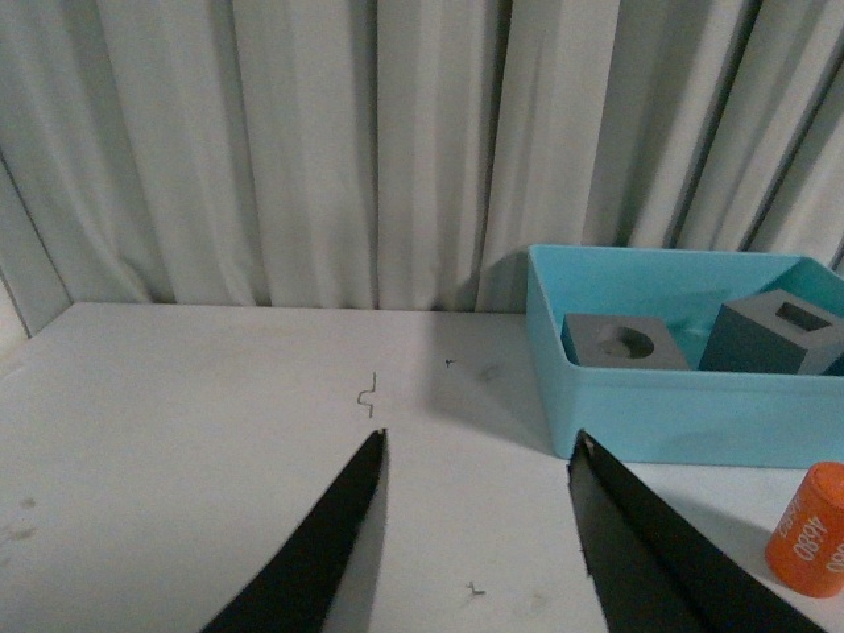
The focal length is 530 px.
> What depth does the camera see the cylinder at in inches?
13.1 inches
> How much left-right adjustment before the fingers are lined up with the cylinder in inches?
9.5 inches to the right
> Estimate the vertical offset, in the end effector's frame, from the end-effector axis to the cylinder. [inches]
8.3 inches down
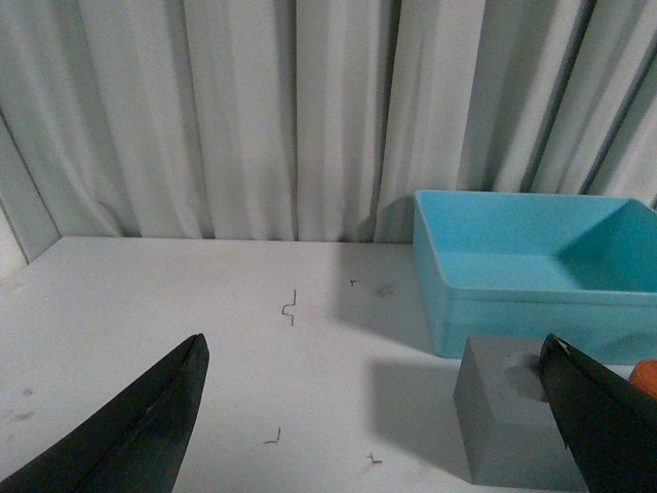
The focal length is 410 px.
> What depth does the camera see the round-recess cube @ (508, 421) at in inches?
11.3 inches
> How much left-right adjustment before the fingers are lined up with the round-recess cube @ (508, 421) in inches?
4.7 inches to the right
> Estimate the vertical offset, in the end effector's frame, from the end-effector axis to the round-recess cube @ (508, 421). [inches]
7.0 inches down
